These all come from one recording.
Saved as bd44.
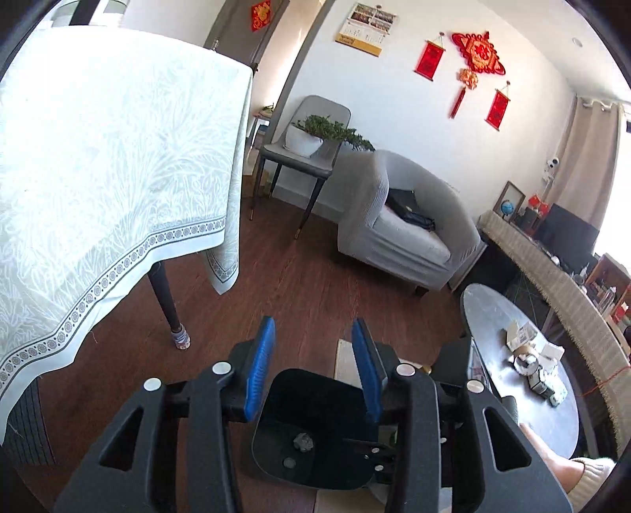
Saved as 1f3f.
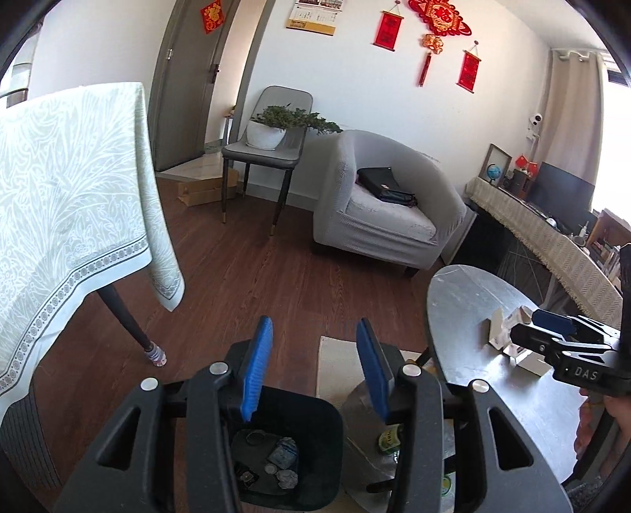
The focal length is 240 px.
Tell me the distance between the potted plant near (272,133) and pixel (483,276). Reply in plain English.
The distance separating the potted plant near (272,133) and pixel (483,276) is roughly 116cm.

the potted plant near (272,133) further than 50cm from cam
yes

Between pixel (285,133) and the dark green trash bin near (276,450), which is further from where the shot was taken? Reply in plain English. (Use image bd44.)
Looking at the dark green trash bin near (276,450) and pixel (285,133), the one further back is pixel (285,133).

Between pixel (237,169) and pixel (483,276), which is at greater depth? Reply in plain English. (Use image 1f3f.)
Between pixel (483,276) and pixel (237,169), the one that lies farther from the camera is pixel (237,169).

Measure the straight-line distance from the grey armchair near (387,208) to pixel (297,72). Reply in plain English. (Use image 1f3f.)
A straight line from the grey armchair near (387,208) to pixel (297,72) would be 107cm long.

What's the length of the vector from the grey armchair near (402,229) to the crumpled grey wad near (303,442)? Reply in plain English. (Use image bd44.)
The Euclidean distance from the grey armchair near (402,229) to the crumpled grey wad near (303,442) measures 100cm.

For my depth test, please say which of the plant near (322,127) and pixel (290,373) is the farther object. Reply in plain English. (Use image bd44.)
Comparing the plant near (322,127) with pixel (290,373), the object at greater depth is the plant near (322,127).

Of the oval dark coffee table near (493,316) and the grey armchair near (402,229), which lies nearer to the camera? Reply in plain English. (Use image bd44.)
Weighing the oval dark coffee table near (493,316) against the grey armchair near (402,229) for camera distance, the nearer is the oval dark coffee table.

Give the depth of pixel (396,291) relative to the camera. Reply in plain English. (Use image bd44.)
The depth of pixel (396,291) is 136cm.

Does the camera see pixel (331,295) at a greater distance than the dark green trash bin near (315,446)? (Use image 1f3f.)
yes

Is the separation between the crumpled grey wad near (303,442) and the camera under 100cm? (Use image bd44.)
yes

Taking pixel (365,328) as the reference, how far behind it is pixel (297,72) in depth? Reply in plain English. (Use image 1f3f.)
Pixel (297,72) is more remote from the camera than pixel (365,328) by 110cm.

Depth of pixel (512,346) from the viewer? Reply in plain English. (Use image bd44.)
The z-distance from the camera to pixel (512,346) is 31cm.

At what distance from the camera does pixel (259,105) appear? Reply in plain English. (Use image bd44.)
The camera's distance to pixel (259,105) comes out to 250cm.

